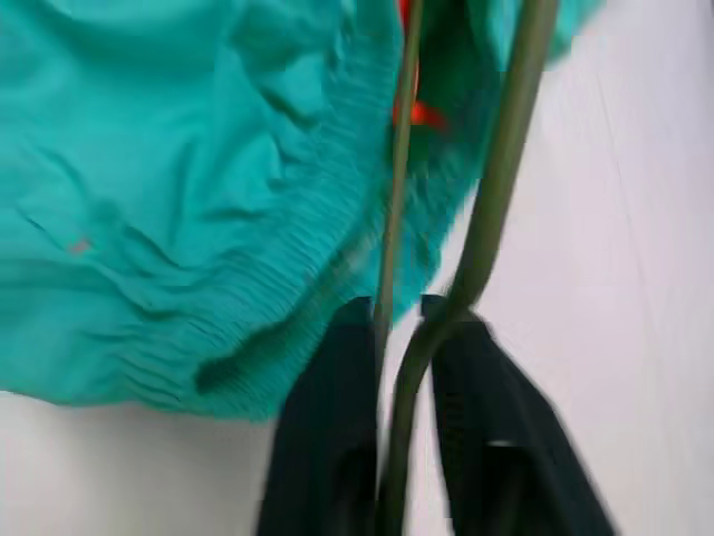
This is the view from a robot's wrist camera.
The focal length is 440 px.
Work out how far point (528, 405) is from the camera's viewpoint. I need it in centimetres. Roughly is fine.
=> 7 centimetres
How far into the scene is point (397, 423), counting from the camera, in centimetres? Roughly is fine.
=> 8 centimetres
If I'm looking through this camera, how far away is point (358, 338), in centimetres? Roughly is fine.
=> 7 centimetres
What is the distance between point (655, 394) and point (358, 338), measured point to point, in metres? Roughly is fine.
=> 0.34 metres
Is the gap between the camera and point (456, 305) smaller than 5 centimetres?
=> No
